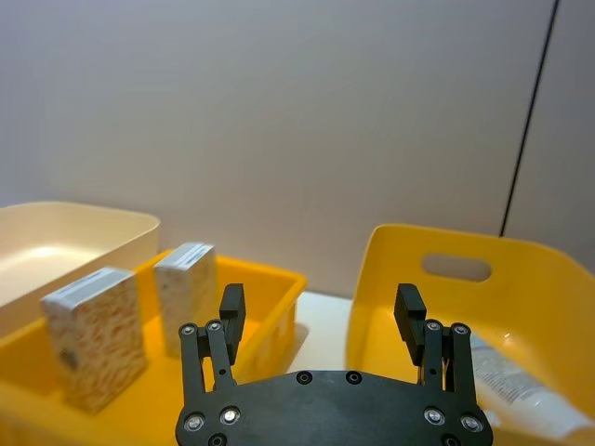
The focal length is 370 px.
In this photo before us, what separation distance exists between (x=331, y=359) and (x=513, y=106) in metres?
0.332

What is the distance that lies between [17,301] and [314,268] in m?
0.326

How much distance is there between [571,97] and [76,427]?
50.0cm

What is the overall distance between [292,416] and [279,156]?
1.271ft

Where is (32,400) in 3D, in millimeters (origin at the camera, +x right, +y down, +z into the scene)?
(-161, 108, 219)

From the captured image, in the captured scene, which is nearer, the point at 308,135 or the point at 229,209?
the point at 308,135

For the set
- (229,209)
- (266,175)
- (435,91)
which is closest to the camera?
(435,91)

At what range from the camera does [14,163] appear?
23.46 inches

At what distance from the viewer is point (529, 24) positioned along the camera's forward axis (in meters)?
0.363

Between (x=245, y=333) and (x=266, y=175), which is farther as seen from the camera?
(x=266, y=175)

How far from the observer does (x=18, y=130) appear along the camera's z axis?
1.879ft

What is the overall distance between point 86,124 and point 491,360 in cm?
59.7

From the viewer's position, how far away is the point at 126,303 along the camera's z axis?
0.305 m

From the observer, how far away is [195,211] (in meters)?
0.527

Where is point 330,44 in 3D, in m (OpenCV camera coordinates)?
(0.036, -0.203, 0.413)

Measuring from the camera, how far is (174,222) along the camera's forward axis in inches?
21.40

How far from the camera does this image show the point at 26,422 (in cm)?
20.7

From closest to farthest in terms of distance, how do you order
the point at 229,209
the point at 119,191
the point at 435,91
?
the point at 435,91
the point at 229,209
the point at 119,191

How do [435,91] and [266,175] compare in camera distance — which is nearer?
[435,91]

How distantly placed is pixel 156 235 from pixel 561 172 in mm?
496

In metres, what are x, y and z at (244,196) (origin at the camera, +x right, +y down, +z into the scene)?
(-0.074, -0.036, 0.498)

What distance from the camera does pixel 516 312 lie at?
0.422m

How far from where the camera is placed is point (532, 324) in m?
0.406
